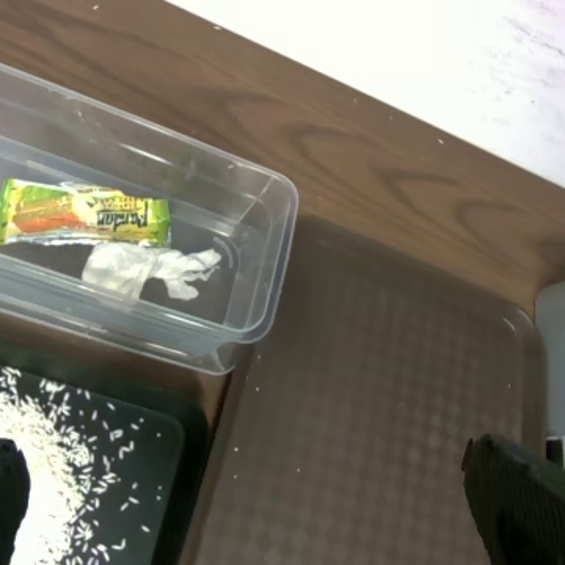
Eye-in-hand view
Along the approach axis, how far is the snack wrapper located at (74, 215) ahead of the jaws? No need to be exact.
Roughly 320 millimeters.
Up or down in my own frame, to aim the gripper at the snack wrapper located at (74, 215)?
Down.
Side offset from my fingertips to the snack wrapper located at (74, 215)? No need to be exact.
135 millimeters left.
